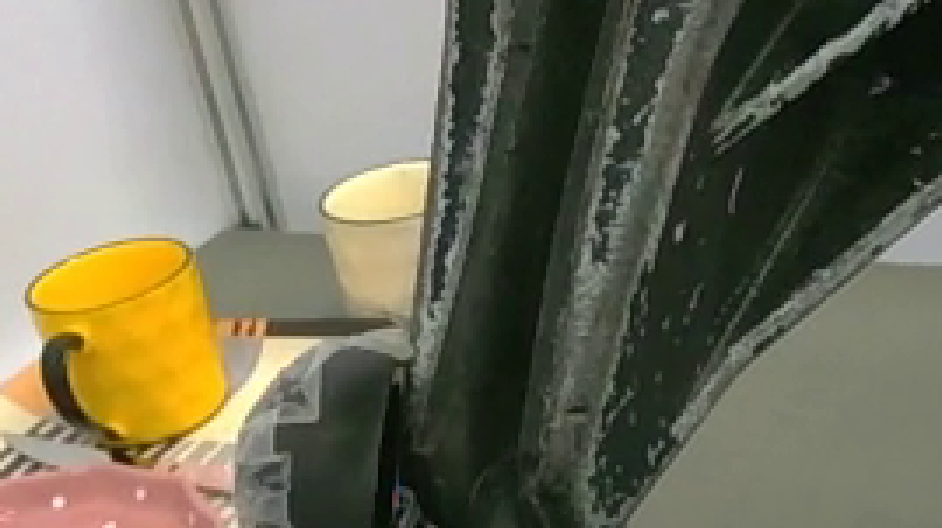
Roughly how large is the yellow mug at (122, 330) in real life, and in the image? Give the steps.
True span ≈ 11.5 cm
Edges: (104, 245), (148, 443)
Span in pixels = √((148 − 104)² + (443 − 245)²) = 203 px
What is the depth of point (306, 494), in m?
0.11
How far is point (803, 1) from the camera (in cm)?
12.7
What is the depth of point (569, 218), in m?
0.11
